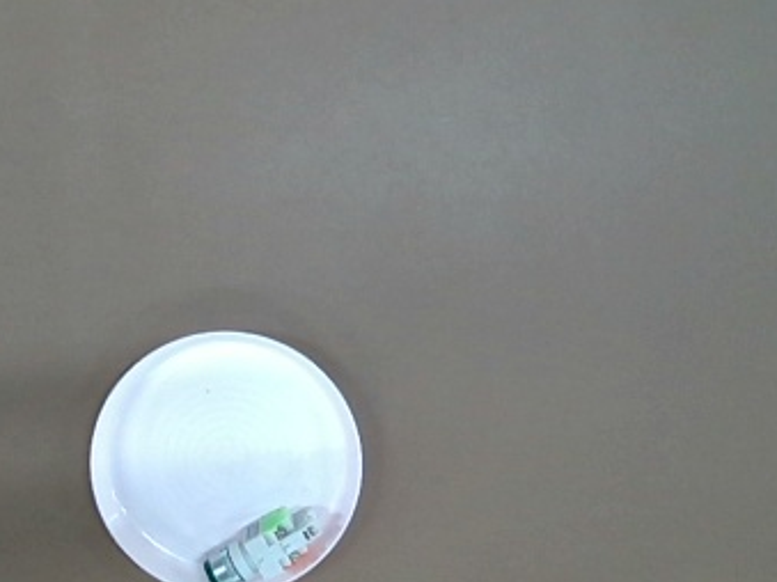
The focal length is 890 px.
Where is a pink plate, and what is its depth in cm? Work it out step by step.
Position in the image: (205, 427)
Endpoints: (90, 465), (363, 465)
Size in pixels = 363 − 90 = 273 px
Real size ≈ 18.7 cm
Depth = focal length × real size / size in pixels = 890 × 18.7 / 273 = 61.0 cm
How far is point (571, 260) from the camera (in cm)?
60.4
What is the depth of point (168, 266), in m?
0.606
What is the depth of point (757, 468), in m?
0.618
